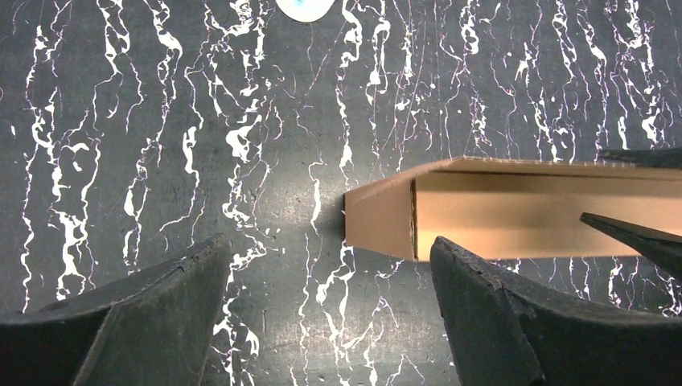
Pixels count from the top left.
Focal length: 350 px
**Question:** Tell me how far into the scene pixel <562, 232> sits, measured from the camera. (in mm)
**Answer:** 250 mm.

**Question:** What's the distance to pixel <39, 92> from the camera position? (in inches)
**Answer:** 14 in.

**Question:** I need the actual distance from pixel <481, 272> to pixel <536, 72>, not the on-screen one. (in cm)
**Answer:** 51 cm.

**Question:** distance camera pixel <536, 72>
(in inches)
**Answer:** 19 in.

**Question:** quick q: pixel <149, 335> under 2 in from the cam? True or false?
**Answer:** False.

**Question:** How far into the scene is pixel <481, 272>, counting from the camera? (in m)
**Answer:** 0.10 m.

